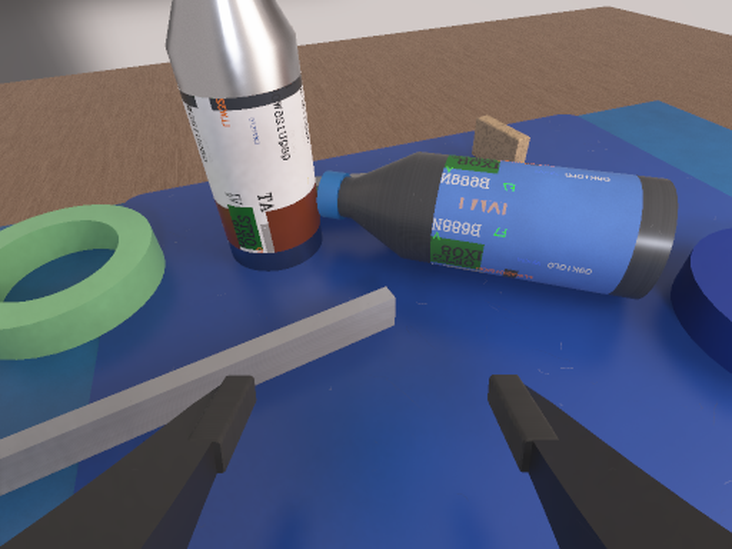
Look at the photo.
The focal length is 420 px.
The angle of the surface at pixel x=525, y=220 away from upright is 35 degrees.
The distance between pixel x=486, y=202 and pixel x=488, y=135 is 15.8 centimetres.
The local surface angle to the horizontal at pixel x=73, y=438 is 89 degrees.
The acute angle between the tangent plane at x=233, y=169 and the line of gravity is 0 degrees.
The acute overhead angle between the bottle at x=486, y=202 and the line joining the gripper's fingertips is 18 degrees.
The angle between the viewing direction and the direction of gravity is 48 degrees.
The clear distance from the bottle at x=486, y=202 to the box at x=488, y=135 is 7.5 centimetres.
